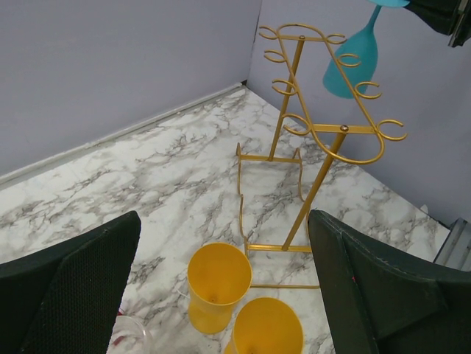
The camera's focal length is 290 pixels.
[request] Operator check: the curled hook at x=383, y=136 left or right of TCP?
[reply] Right.
[request] Would moving the gripper 93 mm in its pointing direction leave it still before the curled hook at x=383, y=136? Write 1 for yes and 0 for no.
[reply] 1
[request] How far is the gold rack at x=342, y=130 from me, looking through this camera? In mm, please. Roughly is fine.
[reply] ~323 mm.
[request] Should the TCP slide left or right to align with the gold rack at x=342, y=130?
[reply] Right.
